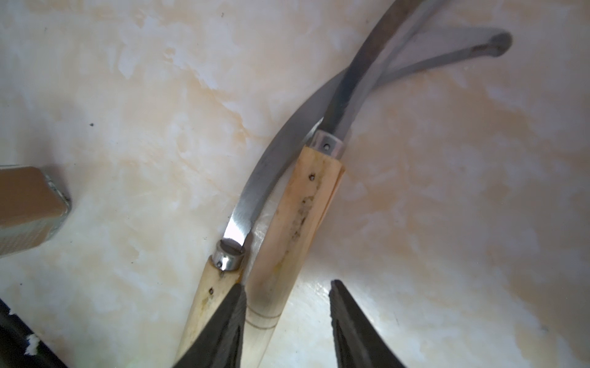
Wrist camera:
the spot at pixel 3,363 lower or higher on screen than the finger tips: Lower.
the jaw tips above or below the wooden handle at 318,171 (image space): Below.
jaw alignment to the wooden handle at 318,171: Right: 0.01 m / up: 0.05 m.
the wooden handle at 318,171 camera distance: 0.09 m.
